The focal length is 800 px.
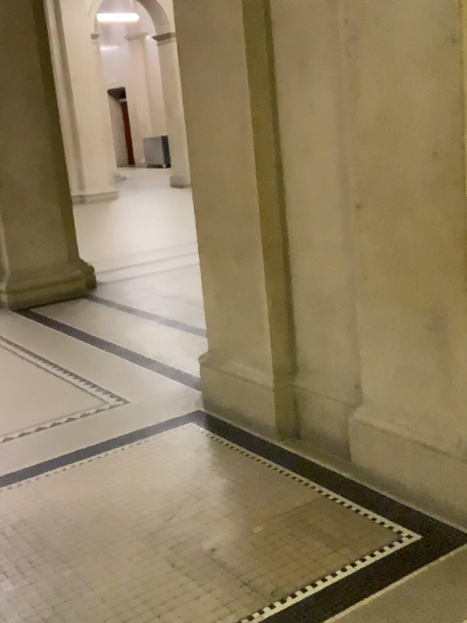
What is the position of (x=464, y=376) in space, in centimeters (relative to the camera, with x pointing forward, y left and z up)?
(264, -75, -21)

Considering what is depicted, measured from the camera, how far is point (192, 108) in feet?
11.8

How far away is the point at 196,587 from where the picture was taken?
251cm

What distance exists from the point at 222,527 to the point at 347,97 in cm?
159

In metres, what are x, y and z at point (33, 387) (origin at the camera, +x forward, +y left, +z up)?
(4.59, 1.13, -0.43)

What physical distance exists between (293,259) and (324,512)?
1091 millimetres

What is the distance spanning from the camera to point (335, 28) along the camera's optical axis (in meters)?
2.81

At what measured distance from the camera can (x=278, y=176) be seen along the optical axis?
3.39 metres

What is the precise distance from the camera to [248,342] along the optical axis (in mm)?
3659

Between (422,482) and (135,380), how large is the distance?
2.09m

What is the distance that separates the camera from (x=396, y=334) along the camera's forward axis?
288 centimetres

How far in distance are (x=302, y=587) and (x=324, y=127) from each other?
5.46 ft

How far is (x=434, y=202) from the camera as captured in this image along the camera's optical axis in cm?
260

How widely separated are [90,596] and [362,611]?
83cm

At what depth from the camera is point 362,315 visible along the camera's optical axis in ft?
9.94

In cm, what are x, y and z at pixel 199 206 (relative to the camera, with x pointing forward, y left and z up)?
(371, 16, 49)

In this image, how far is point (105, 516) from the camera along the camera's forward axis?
3019 mm
